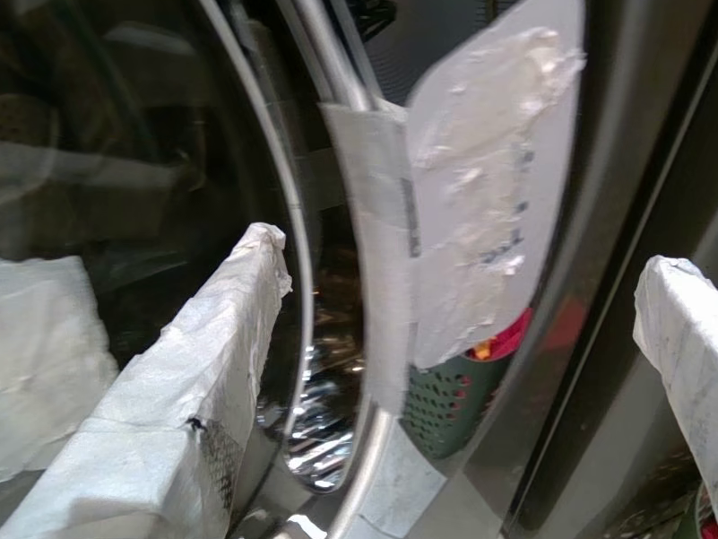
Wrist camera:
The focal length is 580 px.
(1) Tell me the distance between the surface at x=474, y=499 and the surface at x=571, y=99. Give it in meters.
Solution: About 0.232 m.
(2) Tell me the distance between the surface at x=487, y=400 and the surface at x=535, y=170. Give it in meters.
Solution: About 0.122 m.
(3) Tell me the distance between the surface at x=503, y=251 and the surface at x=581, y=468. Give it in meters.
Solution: About 0.278 m.
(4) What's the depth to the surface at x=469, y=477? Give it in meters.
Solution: I'd say 0.275 m.
